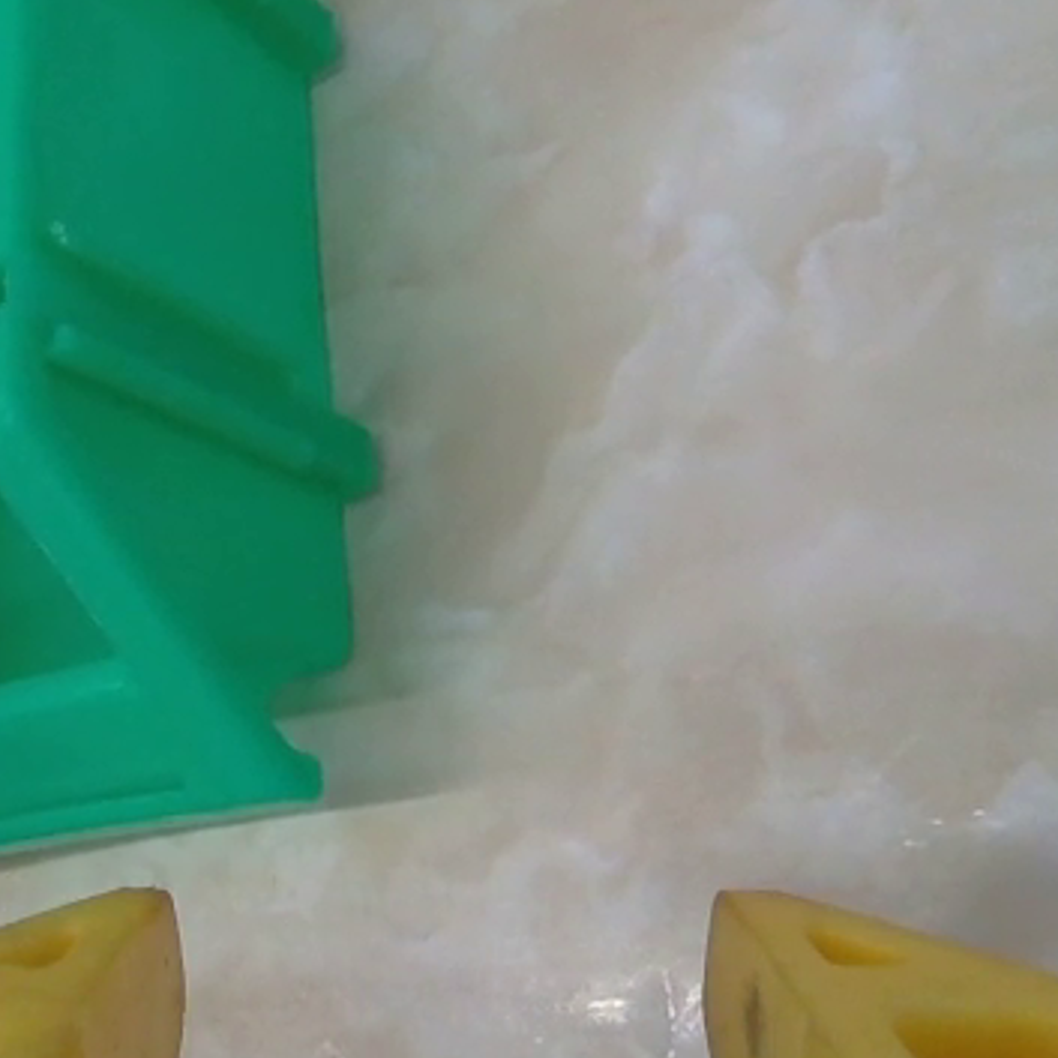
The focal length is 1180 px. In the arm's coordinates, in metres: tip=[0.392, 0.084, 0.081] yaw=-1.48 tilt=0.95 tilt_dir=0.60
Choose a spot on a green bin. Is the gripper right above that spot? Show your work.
Green bin: at (154, 223)
Where the gripper would land: (757, 937)
Offset right in the picture ~ -0.058 m
Offset up in the picture ~ 0.096 m
Picture right, in the arm's axes = (cos(yaw), sin(yaw)) = (cos(-1.48), sin(-1.48)) = (0.091, -0.996)
Picture up, in the arm's axes = (-sin(yaw), cos(yaw)) = (0.996, 0.091)
Move = offset right * picture right + offset up * picture up = -0.058 * (0.091, -0.996) + 0.096 * (0.996, 0.091) = (0.090, 0.067) m
Target = tip + move = (0.392, 0.084) + (0.090, 0.067) = (0.482, 0.151) m
Length of the move = sqrt(0.090**2 + 0.067**2) = 0.112 m
Lined up (within 0.02 m)? 0.112 >= 0.02, so no
